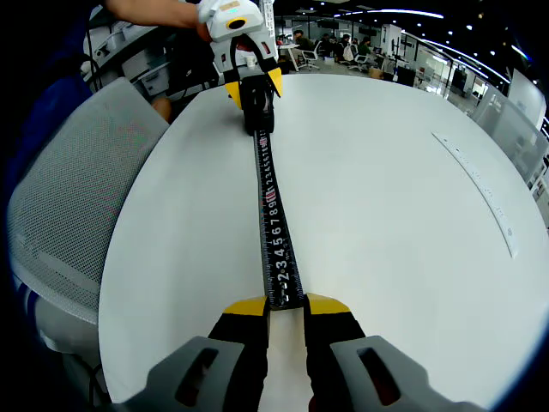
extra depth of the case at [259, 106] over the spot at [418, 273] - 0.098m
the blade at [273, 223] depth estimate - 0.152m
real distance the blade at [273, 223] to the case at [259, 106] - 0.172m
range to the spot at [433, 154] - 0.223m
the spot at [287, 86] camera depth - 0.416m
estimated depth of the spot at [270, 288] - 0.113m
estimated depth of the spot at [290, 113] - 0.299m
